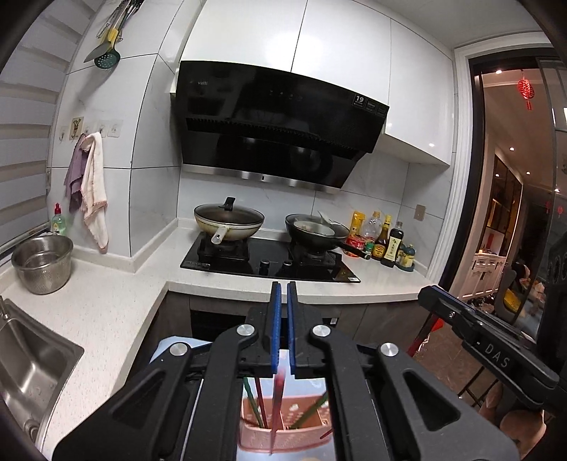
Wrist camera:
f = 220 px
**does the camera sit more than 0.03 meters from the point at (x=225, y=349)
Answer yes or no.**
yes

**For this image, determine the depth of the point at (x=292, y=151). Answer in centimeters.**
Depth: 102.8 centimeters.

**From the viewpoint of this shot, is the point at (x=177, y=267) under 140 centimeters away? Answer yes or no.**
yes

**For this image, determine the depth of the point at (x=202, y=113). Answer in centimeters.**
Roughly 75.1 centimeters.

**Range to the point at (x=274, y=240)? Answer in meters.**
It's 1.249 meters away.

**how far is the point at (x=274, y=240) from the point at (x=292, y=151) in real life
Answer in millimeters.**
About 507 millimeters, straight-line.

